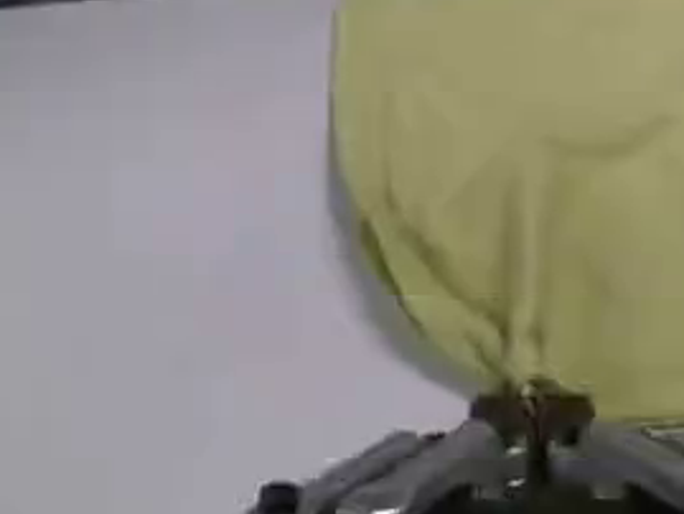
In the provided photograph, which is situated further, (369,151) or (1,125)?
(1,125)

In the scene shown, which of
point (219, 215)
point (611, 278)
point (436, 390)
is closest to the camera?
point (436, 390)

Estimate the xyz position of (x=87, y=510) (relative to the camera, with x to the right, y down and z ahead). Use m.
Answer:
(-0.062, 0.063, 0.227)

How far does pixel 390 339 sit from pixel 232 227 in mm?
98

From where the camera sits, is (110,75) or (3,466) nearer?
(3,466)

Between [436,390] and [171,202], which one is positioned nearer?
[436,390]

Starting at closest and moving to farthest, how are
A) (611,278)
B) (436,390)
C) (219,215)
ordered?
1. (436,390)
2. (611,278)
3. (219,215)

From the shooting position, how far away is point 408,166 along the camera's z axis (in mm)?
348

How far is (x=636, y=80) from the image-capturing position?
0.387m

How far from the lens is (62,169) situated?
400 millimetres

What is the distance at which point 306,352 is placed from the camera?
0.265 metres

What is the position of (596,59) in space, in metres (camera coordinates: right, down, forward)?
(0.130, -0.101, 0.411)

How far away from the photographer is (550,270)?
0.922ft

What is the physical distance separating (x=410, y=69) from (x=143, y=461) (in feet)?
0.837

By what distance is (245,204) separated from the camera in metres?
0.349

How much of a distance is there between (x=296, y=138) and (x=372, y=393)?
0.180 metres

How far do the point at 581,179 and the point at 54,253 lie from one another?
20.3 cm

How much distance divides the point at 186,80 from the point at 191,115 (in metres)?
0.051

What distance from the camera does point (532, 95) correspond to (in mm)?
388

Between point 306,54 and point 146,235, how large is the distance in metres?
0.194

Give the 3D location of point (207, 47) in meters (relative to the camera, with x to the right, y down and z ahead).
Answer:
(-0.080, -0.127, 0.520)

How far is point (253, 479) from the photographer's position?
22.6 centimetres

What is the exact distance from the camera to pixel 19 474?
0.242 metres
